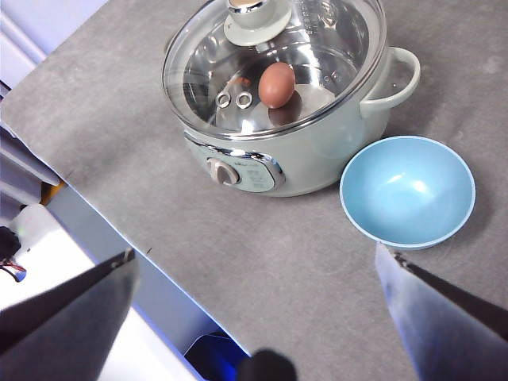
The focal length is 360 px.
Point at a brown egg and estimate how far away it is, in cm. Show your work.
Pixel: (275, 89)
Opposite edges: (261, 101), (292, 70)
Apparent span = √((292 - 261)² + (101 - 70)²) = 44 px
True span ≈ 5.0 cm
Depth = focal length · true span / apparent span = 360 · 5.0 / 44 = 40.9 cm
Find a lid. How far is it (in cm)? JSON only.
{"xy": [330, 40], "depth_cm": 43.0}
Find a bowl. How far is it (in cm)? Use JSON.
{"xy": [408, 192], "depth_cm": 38.4}
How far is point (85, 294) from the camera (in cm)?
9.5
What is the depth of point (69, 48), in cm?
73.7
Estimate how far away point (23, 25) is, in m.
1.16
